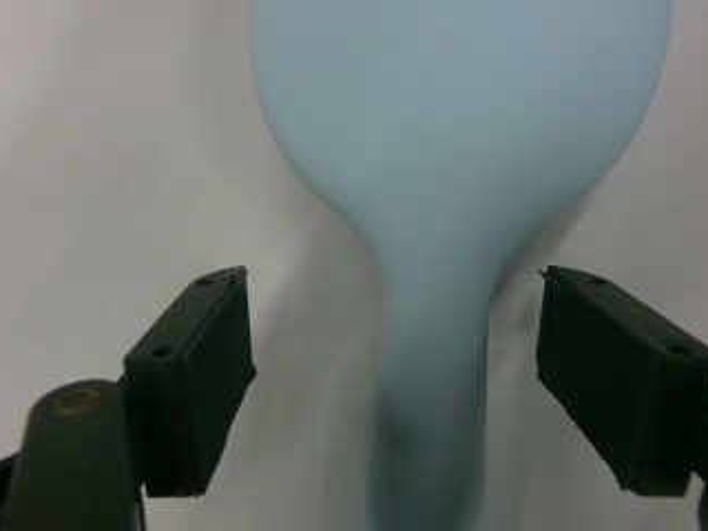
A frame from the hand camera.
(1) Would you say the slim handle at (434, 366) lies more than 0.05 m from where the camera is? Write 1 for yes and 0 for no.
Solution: 1
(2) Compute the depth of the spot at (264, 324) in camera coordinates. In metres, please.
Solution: 0.127 m
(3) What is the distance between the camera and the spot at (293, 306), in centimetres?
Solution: 12.6 cm
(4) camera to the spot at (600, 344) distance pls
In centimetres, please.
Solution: 7.6 cm
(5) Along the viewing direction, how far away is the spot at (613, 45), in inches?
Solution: 2.7 in
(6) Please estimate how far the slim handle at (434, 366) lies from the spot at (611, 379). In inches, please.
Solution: 1.1 in
